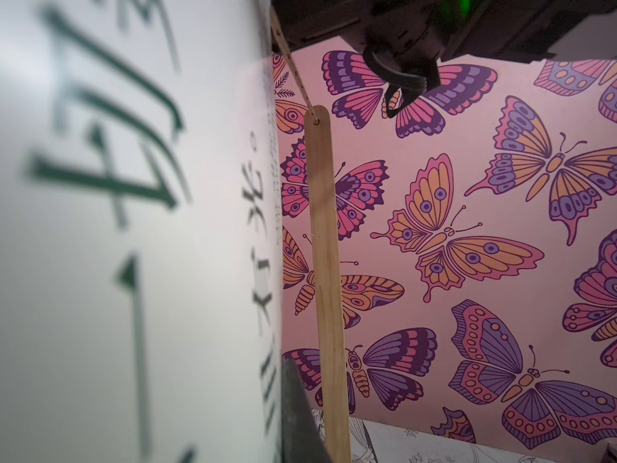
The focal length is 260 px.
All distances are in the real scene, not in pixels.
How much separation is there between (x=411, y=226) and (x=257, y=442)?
515 millimetres

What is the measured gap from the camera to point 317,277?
285 mm

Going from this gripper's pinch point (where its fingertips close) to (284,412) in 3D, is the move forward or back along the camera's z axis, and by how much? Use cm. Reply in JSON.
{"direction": "back", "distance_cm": 2.6}

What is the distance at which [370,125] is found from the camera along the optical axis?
0.54 meters

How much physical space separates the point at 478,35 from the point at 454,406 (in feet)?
1.87

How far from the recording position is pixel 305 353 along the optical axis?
0.59 meters

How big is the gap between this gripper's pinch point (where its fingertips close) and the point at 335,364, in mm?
214

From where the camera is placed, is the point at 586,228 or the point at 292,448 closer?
the point at 292,448

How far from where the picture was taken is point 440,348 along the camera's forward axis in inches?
20.65

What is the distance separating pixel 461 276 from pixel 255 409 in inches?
21.03

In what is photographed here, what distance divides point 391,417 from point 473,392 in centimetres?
16.0

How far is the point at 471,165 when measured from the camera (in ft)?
1.64

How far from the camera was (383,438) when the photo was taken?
0.47 m

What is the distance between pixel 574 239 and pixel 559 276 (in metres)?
0.06

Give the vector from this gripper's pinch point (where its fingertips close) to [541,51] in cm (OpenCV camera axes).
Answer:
(16.3, -16.0, 9.2)

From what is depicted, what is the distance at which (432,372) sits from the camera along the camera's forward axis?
1.740 ft

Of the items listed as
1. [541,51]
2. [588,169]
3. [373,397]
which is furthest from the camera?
[373,397]

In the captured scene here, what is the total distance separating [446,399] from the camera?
1.729 ft

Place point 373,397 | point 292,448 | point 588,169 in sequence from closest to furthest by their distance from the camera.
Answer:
point 292,448 < point 588,169 < point 373,397

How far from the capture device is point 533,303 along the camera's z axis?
488 mm

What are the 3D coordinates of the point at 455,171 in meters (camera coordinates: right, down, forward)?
(0.265, -0.104, 0.507)

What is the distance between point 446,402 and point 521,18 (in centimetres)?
56.9

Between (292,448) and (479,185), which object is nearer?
(292,448)

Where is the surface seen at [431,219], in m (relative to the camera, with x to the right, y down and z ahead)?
(0.229, -0.022, 0.519)

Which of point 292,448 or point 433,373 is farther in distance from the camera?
point 433,373

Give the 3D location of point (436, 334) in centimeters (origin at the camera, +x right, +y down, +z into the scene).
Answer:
(23.9, 18.3, 52.5)

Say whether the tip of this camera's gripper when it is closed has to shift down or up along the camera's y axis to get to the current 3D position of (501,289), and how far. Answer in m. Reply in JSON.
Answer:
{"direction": "down", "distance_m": 0.046}
